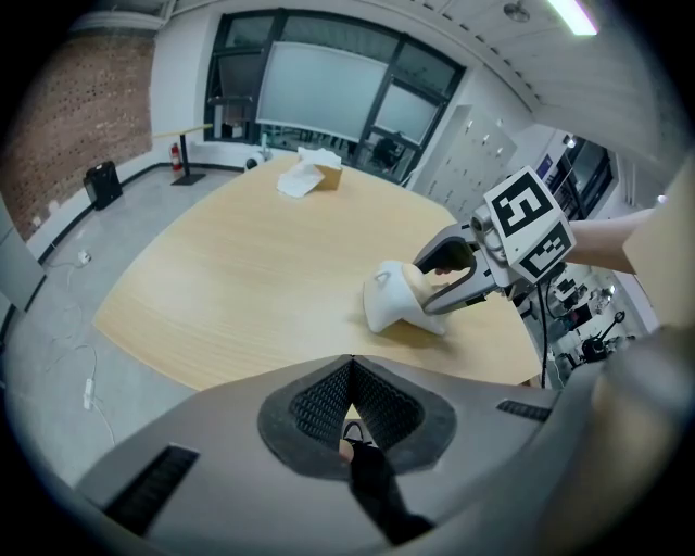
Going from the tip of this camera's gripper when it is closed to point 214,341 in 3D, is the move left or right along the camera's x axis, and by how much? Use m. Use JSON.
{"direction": "left", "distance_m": 0.158}

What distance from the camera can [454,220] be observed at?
80.0 centimetres

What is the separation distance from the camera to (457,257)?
222 mm

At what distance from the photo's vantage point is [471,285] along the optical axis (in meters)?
0.164

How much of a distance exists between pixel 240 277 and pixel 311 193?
0.332m

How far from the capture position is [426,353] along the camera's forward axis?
8.85 inches

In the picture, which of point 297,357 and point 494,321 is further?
point 494,321

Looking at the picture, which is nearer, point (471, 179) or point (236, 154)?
point (471, 179)

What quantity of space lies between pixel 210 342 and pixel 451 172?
2427 mm

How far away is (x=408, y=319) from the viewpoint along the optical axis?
21.1 centimetres

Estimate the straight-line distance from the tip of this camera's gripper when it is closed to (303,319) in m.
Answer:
0.113

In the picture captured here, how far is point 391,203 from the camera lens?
23.46 inches

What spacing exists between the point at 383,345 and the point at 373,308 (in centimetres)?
5.5

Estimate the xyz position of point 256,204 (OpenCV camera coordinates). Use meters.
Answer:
(-0.208, -0.161, 0.327)

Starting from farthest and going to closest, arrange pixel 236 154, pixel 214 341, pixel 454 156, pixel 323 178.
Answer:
pixel 236 154
pixel 454 156
pixel 323 178
pixel 214 341

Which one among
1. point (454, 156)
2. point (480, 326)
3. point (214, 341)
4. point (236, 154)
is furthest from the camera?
point (236, 154)

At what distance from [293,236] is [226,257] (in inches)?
4.93

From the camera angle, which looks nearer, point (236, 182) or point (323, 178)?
point (236, 182)

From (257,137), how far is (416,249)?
3.010 metres

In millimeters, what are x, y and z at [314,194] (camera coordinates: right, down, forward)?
(-98, -231, 437)

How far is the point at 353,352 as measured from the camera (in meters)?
0.195

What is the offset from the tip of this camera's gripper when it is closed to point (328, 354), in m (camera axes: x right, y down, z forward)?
(-0.032, 0.041, 0.075)

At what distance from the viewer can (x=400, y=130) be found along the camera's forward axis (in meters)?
1.857

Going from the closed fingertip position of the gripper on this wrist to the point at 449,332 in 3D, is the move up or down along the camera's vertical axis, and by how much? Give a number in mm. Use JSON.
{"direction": "down", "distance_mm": 52}

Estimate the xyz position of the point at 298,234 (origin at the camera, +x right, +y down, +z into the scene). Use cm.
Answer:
(-9.8, -8.1, 30.6)

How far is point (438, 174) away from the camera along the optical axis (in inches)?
65.14

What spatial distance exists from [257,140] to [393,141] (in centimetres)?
208.8
